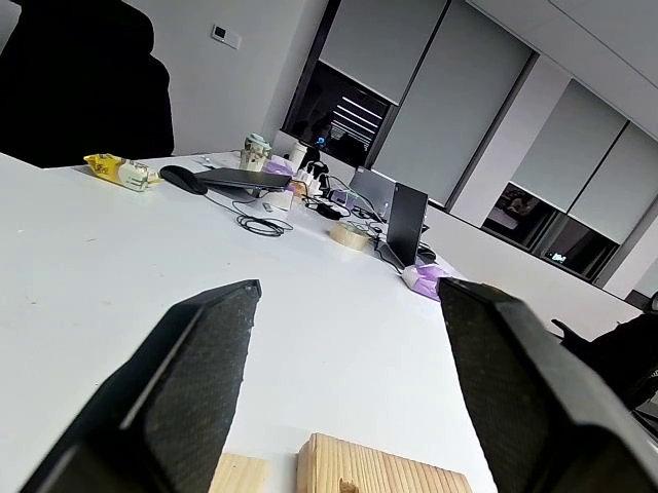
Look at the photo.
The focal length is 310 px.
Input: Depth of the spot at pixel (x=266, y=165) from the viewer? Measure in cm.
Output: Maybe 129.8 cm.
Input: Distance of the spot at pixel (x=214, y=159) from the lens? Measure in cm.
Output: 110.9 cm, roughly.
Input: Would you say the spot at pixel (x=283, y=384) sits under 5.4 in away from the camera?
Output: Nope.
